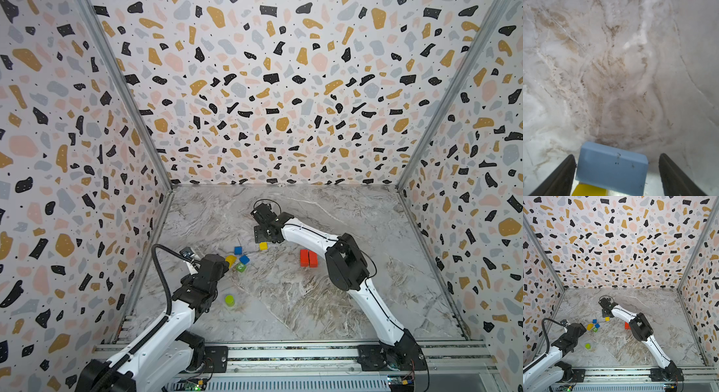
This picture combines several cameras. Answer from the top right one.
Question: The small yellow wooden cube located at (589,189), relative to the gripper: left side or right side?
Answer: left

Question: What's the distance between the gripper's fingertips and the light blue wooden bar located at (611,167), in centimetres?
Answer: about 1.0 centimetres

